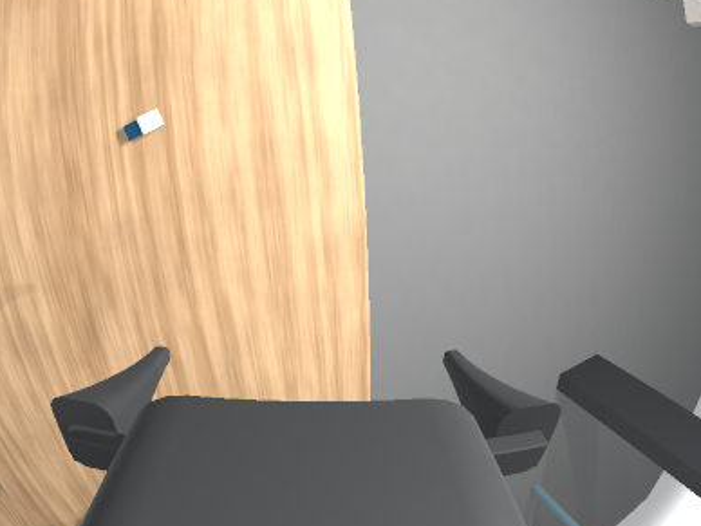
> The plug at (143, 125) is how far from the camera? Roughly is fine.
26 centimeters.
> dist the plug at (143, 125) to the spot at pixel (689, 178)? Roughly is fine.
257 centimeters.
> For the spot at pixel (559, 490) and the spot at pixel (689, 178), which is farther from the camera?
The spot at pixel (559, 490).
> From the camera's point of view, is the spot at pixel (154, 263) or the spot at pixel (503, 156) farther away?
The spot at pixel (503, 156).
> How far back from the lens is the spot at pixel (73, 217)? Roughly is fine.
26 centimeters.
